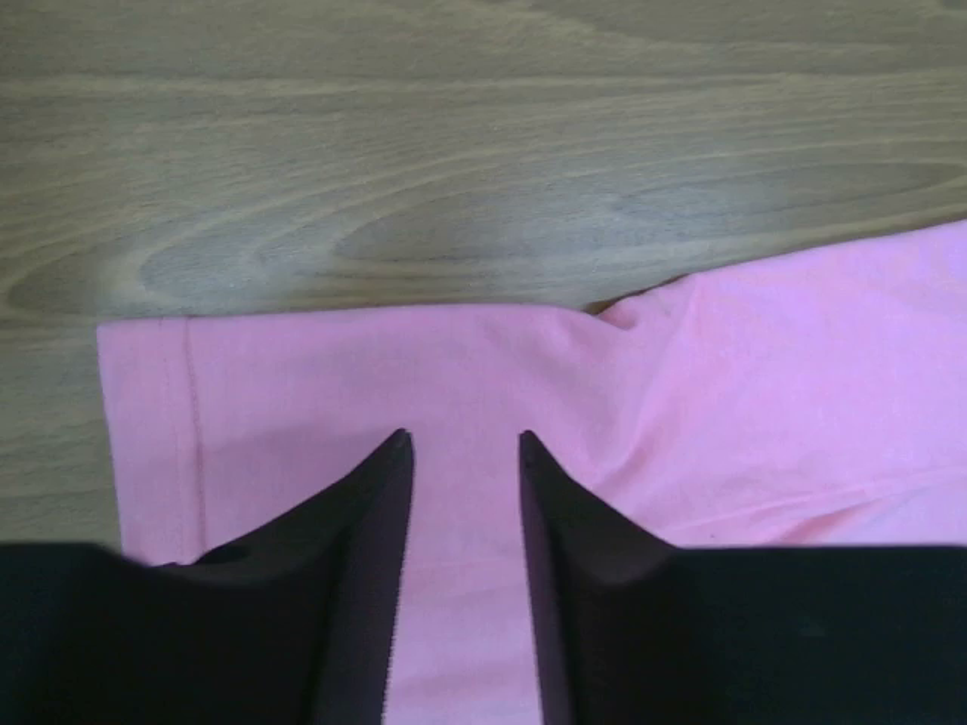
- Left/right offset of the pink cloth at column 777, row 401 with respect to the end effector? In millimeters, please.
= 118 right
